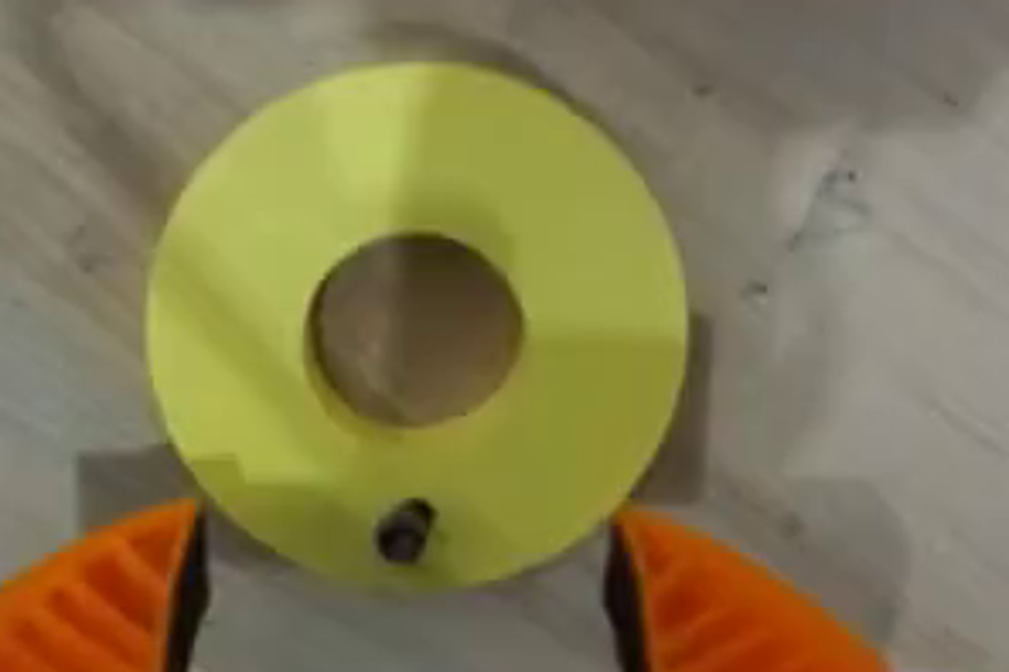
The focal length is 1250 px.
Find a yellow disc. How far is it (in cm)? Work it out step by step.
Pixel: (444, 151)
Opposite edges: (148, 327), (686, 327)
Size in pixels = 686 - 148 = 538 px
Real size ~ 9.0 cm
Depth = focal length * real size / size in pixels = 1250 * 9.0 / 538 = 20.9 cm
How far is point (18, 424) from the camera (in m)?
0.232
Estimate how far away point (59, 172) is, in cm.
21.6
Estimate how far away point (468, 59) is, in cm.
20.8
